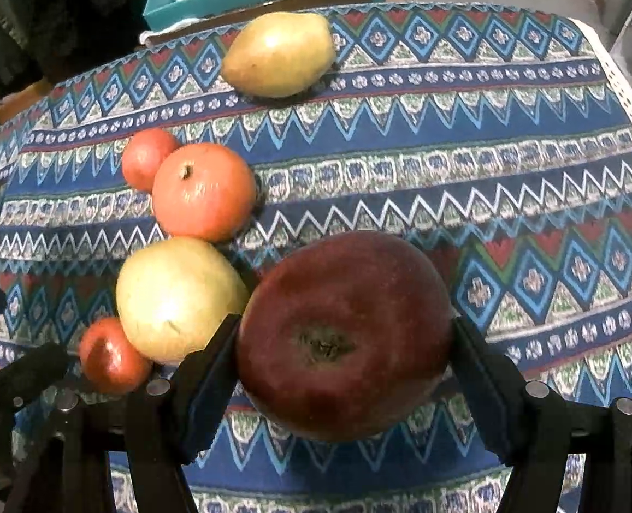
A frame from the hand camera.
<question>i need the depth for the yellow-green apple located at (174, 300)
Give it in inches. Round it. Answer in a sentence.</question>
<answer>From where the picture was taken, the yellow-green apple located at (174, 300) is about 6 in away.</answer>
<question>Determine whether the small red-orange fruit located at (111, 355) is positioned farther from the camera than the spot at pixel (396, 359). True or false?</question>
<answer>true</answer>
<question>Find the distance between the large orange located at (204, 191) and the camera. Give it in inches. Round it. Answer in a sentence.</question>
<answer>Seen from the camera, the large orange located at (204, 191) lies at a depth of 7 in.</answer>
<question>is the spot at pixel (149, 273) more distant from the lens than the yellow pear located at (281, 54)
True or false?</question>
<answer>false</answer>
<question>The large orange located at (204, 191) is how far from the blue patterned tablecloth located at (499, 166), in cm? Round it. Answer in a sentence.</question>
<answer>A string stretched from the blue patterned tablecloth located at (499, 166) to the large orange located at (204, 191) would measure 19 cm.</answer>
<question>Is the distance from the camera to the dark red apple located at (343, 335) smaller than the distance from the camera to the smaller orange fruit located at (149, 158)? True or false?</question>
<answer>true</answer>
